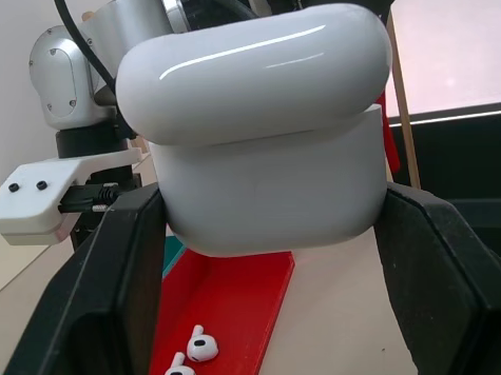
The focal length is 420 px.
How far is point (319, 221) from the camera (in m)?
0.09
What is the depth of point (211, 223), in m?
0.09
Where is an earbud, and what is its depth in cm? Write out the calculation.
Location: (201, 347)
Edges: (188, 343), (216, 343)
Apparent size = 216 - 188 = 28 px
Actual size ≈ 1.7 cm
Distance from the camera = focal length * actual size / apparent size = 420 * 1.7 / 28 = 25.5 cm
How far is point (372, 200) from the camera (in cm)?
8.7
